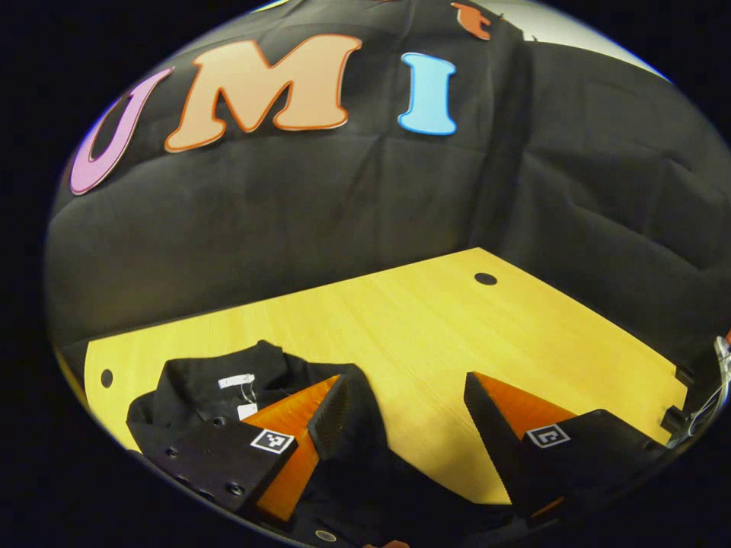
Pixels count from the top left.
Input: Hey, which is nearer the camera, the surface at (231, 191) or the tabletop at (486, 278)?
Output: surface at (231, 191)
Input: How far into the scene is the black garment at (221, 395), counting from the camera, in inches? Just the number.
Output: 8.8
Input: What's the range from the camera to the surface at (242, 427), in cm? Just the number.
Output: 7.1
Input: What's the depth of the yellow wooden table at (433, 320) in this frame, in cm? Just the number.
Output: 37.7
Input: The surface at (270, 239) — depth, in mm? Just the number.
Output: 450
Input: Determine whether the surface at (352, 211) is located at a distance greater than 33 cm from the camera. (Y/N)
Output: Y
